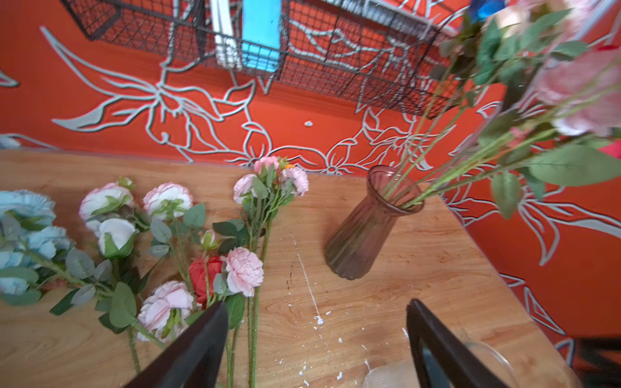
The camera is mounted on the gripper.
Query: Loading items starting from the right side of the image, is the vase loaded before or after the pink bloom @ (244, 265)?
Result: Before
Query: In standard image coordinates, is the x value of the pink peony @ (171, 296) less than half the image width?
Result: Yes
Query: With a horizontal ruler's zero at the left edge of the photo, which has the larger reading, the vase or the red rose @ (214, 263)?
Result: The vase
